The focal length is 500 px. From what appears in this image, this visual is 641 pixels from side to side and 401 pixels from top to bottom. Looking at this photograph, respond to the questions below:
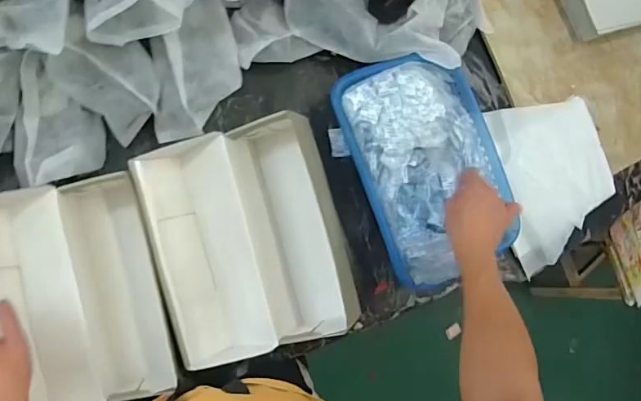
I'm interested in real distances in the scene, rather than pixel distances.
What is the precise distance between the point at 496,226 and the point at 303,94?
366 millimetres

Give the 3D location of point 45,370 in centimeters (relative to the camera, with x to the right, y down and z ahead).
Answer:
(-38.0, 24.2, 60.0)

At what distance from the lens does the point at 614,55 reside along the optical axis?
0.991 metres

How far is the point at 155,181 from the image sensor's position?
0.688 metres

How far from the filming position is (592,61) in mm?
967

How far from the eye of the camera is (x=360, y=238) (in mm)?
798

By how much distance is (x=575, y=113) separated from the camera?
0.895 meters

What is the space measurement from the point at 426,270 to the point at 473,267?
155 millimetres

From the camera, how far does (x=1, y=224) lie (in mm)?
608

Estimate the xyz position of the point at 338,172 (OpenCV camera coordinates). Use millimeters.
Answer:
(29, -44, 806)

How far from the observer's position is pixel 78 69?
625 millimetres

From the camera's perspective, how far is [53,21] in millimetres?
559

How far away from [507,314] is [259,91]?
50.9 centimetres

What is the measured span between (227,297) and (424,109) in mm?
400

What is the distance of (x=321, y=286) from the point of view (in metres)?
0.774

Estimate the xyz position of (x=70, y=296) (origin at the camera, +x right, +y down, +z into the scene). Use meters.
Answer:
(-0.330, 0.128, 0.601)
